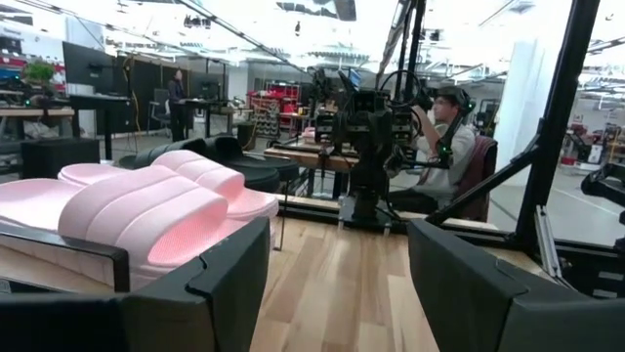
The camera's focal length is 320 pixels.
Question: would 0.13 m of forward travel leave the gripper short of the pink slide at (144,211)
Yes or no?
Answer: No

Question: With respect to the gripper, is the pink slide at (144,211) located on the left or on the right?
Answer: Left, that's it.

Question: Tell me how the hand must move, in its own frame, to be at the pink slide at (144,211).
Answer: It's 0.127 m left, 0.039 m down and 0.097 m forward in the gripper's frame.

